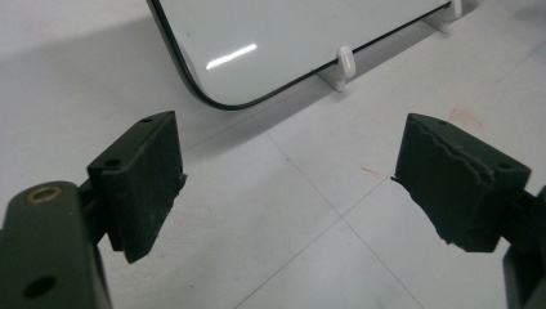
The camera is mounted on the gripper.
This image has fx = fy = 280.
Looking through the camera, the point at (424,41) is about 0.29 m away.
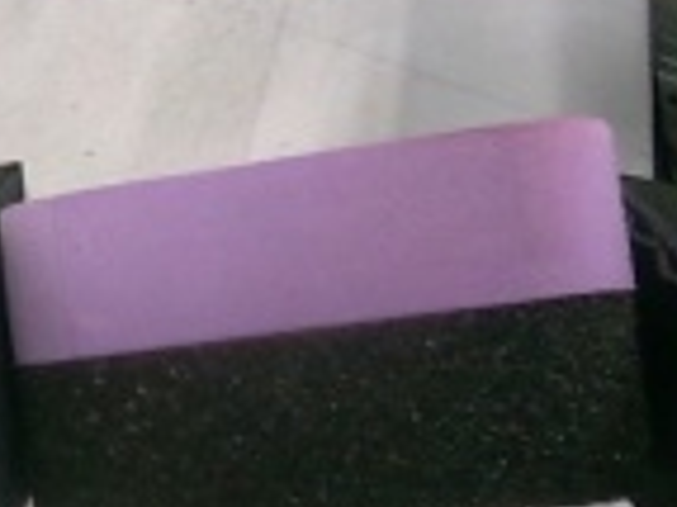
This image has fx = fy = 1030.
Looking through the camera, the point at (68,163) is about 0.23 m away.
